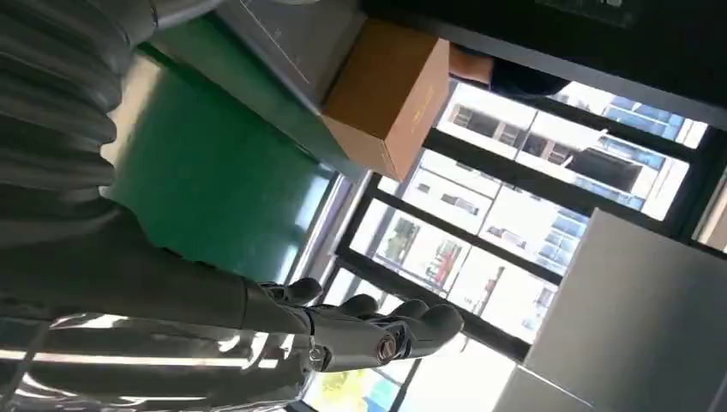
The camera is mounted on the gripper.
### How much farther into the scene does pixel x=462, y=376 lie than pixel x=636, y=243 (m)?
roughly 0.39 m

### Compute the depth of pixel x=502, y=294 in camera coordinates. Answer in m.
roughly 2.64 m

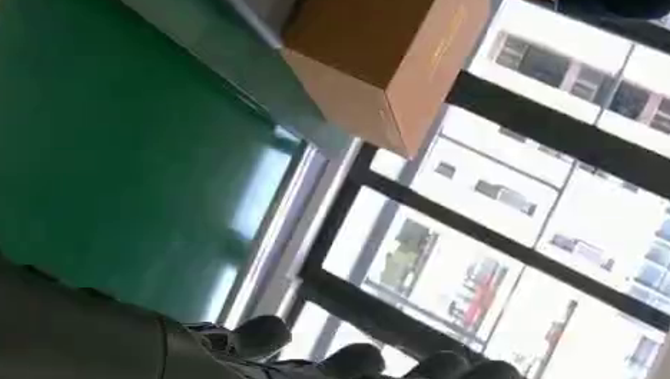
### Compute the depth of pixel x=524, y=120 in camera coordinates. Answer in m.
roughly 2.75 m

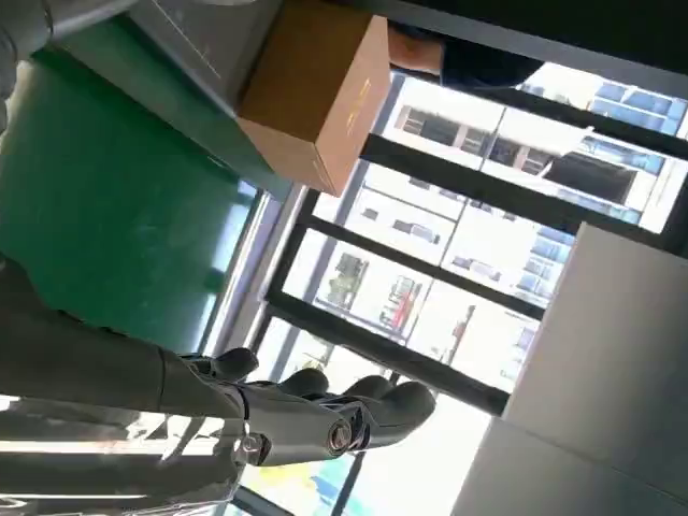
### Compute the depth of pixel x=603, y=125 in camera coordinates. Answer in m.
roughly 2.72 m

